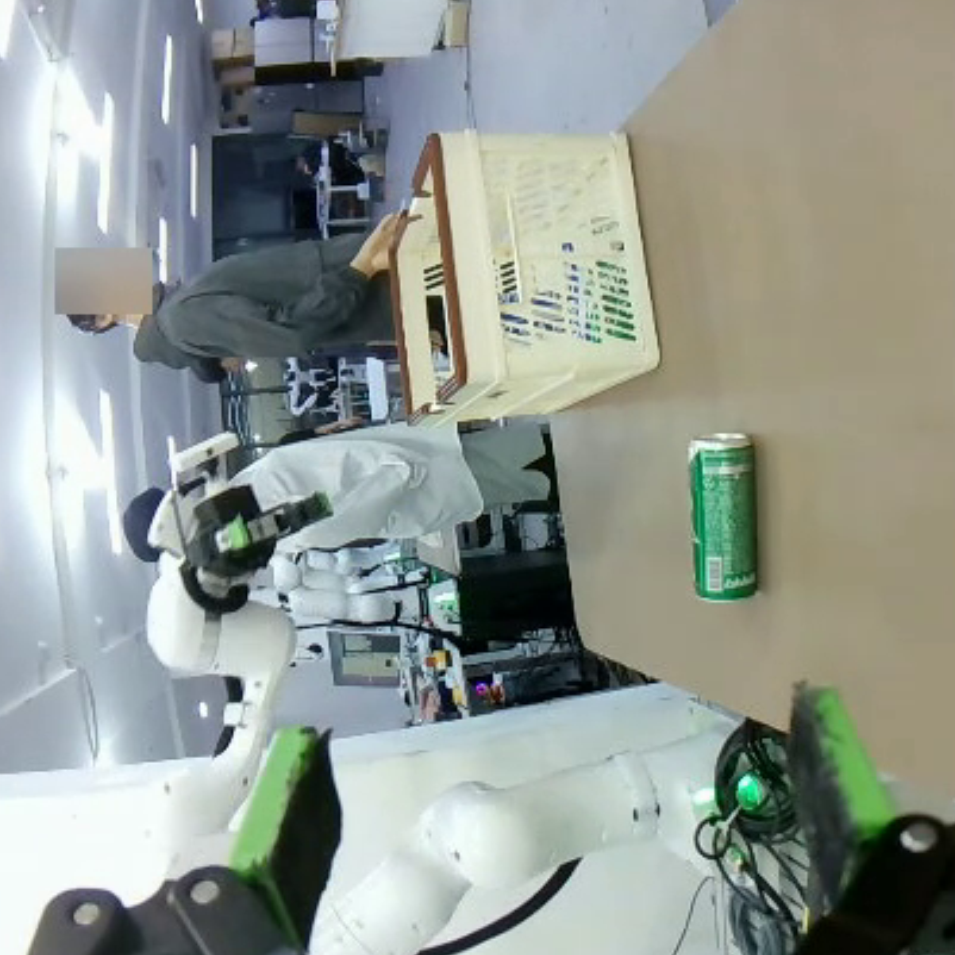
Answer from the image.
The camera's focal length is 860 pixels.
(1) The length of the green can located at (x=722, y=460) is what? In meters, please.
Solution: 0.132
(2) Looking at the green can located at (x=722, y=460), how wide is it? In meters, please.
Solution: 0.051
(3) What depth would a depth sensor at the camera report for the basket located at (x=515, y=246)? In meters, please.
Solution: 0.789
